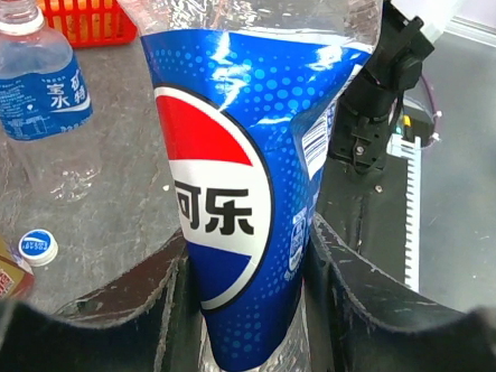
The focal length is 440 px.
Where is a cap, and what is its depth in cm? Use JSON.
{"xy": [37, 244], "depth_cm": 38.8}
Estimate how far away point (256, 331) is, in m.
0.11
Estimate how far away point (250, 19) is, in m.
0.10
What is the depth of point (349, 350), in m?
0.08
